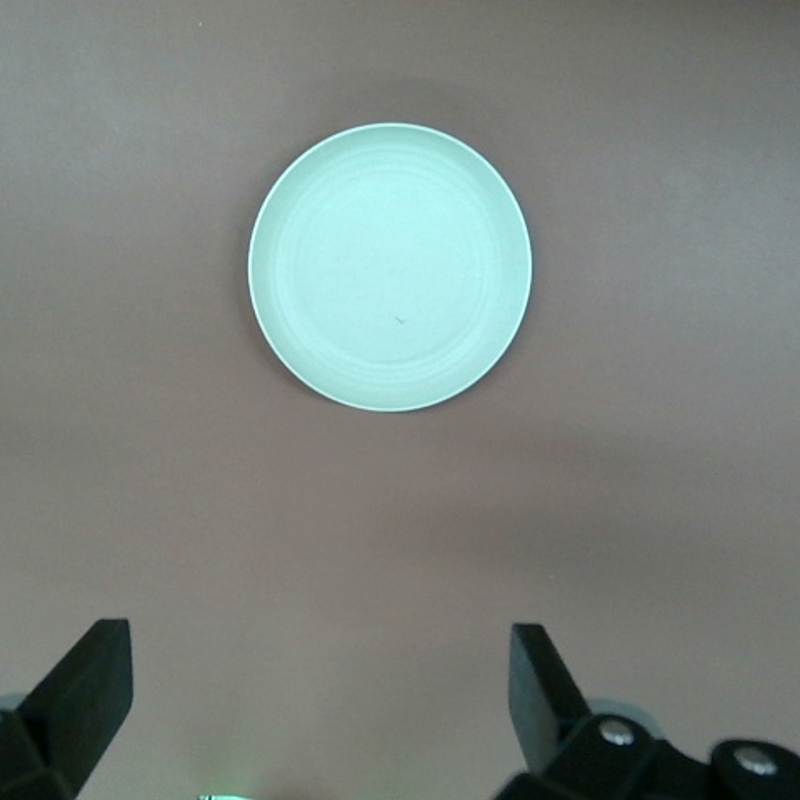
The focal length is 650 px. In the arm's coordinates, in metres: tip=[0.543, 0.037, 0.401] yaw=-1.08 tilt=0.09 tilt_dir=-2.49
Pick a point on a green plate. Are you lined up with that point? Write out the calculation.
Green plate: pixel (392, 249)
Where the gripper would land: (344, 379)
Offset right in the picture ≈ 0.041 m
Offset up in the picture ≈ 0.107 m
Picture right, in the arm's axes = (cos(yaw), sin(yaw)) = (cos(-1.08), sin(-1.08)) = (0.471, -0.882)
Picture up, in the arm's axes = (-sin(yaw), cos(yaw)) = (0.882, 0.471)
Move = offset right × picture right + offset up × picture up = 0.041 × (0.471, -0.882) + 0.107 × (0.882, 0.471) = (0.114, 0.014) m
Goal = tip + move = (0.543, 0.037) + (0.114, 0.014) = (0.657, 0.051) m
Length of the move = √(0.114² + 0.014²) = 0.115 m
Lined up (within 0.02 m)? 0.115 ≥ 0.02, so no
